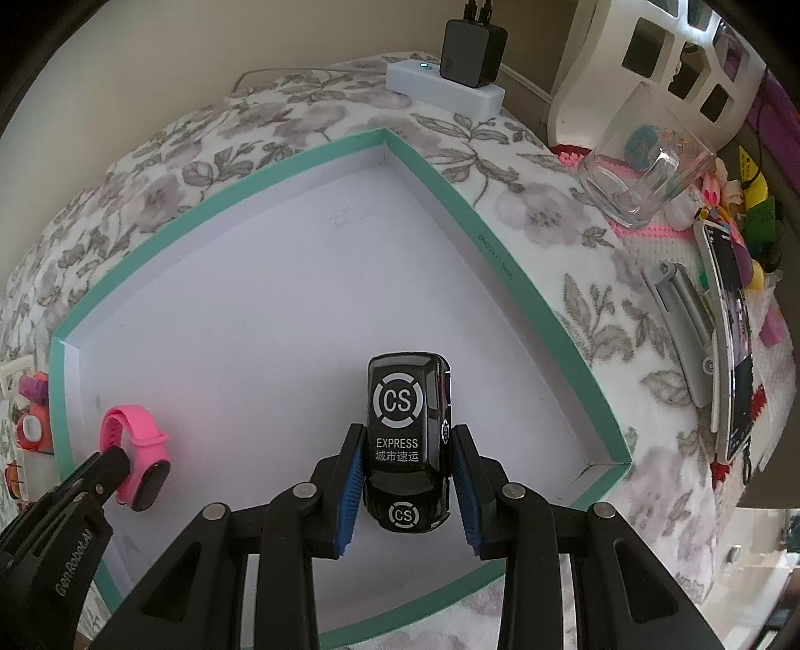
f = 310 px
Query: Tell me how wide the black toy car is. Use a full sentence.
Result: A grasp on the black toy car requires a jaw opening of about 2.8 cm.
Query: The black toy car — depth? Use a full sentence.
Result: The image puts the black toy car at a depth of 9.8 cm.
